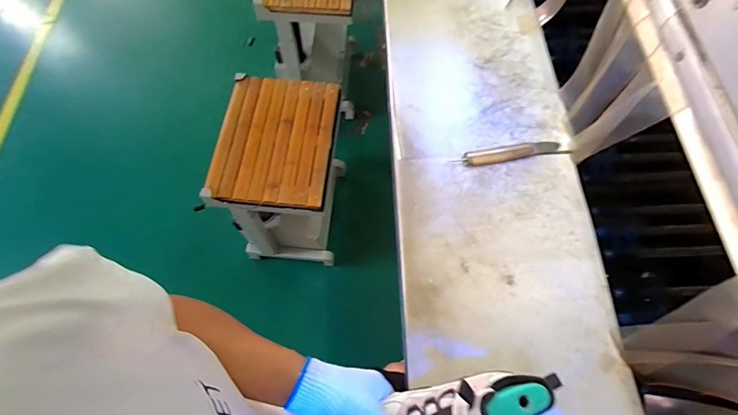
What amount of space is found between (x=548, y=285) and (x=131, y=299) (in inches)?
20.40

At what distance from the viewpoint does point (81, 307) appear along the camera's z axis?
25.1cm

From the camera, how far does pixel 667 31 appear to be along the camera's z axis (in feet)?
1.491

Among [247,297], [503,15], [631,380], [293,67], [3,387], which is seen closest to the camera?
[3,387]

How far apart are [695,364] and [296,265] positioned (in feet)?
3.739

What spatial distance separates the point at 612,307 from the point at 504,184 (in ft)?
0.770

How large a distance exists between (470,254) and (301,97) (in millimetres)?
664

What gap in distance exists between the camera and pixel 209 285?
151.7 cm

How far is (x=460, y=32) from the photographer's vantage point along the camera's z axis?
0.761 m

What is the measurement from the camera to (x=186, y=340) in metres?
0.353

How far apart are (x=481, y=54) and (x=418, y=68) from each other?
128mm

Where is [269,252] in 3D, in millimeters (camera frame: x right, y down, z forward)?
(-330, 151, 1272)

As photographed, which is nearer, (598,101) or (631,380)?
(631,380)

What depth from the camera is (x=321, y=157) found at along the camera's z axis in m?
0.946

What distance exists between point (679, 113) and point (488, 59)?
368 mm

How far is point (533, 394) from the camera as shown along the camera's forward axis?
1.355ft

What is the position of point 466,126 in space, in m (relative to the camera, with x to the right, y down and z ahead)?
(0.173, -0.143, 0.676)

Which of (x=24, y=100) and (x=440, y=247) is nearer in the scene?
(x=440, y=247)

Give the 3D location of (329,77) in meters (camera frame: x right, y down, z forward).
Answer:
(-0.151, -0.496, 1.454)

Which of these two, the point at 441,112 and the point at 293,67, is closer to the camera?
the point at 441,112

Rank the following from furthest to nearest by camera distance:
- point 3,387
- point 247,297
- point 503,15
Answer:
1. point 247,297
2. point 503,15
3. point 3,387

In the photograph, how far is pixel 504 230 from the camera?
59.4cm

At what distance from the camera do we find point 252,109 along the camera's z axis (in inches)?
39.37
